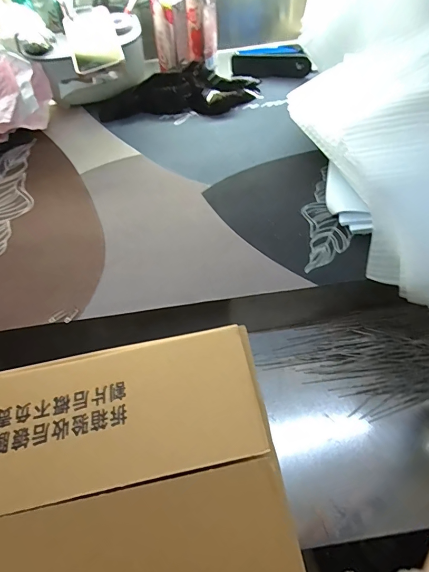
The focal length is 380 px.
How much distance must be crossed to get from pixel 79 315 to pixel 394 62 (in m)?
0.61

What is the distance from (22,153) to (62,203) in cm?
16.4

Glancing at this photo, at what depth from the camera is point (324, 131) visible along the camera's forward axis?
1.814 feet

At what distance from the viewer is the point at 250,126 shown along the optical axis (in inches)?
26.61

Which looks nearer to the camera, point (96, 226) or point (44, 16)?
point (96, 226)

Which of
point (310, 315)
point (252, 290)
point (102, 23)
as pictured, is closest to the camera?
point (252, 290)

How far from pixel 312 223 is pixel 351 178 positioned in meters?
0.08

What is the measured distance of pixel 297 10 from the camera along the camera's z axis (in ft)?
2.72

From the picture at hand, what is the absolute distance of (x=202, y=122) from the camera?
2.252 feet

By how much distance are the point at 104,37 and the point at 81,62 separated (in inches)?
5.27

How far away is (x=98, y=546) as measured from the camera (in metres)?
0.34

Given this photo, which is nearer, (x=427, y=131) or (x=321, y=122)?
(x=427, y=131)

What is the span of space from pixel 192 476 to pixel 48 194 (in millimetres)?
477

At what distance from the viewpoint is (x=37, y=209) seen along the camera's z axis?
1.923 feet

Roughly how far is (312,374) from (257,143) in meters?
0.40

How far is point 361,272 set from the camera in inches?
19.81

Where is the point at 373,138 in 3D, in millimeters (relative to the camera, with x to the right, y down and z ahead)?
(215, -199, 507)

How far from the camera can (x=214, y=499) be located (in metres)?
0.36

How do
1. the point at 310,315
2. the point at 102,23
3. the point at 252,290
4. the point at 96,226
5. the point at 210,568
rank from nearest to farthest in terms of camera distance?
the point at 210,568, the point at 252,290, the point at 96,226, the point at 310,315, the point at 102,23

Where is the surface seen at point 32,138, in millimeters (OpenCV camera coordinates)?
(-313, -253, 646)

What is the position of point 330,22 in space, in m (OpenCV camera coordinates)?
(0.208, -0.474, 0.674)

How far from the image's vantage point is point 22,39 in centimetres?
65.3

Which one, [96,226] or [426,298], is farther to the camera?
[96,226]
